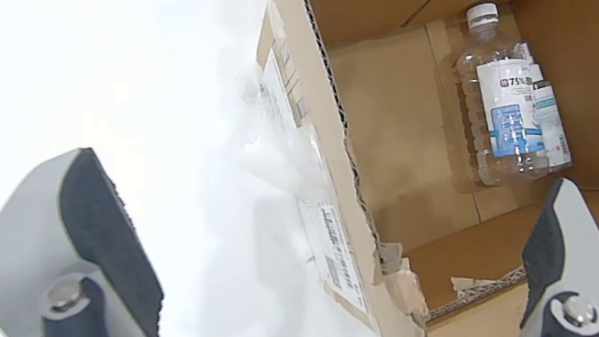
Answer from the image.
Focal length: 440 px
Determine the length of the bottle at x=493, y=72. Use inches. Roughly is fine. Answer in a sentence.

At full length, the bottle at x=493, y=72 measures close to 7 inches.

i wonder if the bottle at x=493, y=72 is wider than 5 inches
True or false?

False

